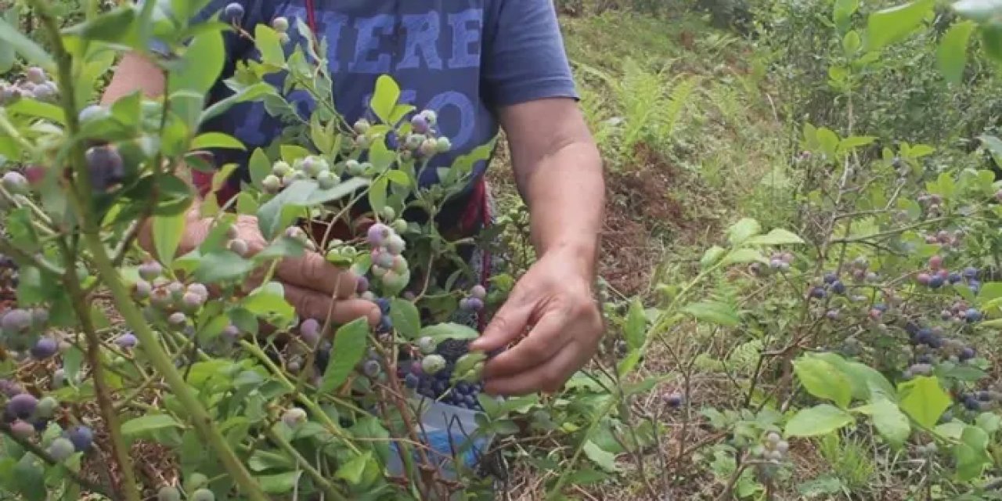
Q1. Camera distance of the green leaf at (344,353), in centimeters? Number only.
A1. 122.2

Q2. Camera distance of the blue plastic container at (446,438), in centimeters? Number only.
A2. 162.3

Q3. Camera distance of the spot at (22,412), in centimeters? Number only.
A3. 117.1

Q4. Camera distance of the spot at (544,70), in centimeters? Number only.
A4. 219.8

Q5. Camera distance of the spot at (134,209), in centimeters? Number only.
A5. 101.1

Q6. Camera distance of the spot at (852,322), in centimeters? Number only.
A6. 197.7

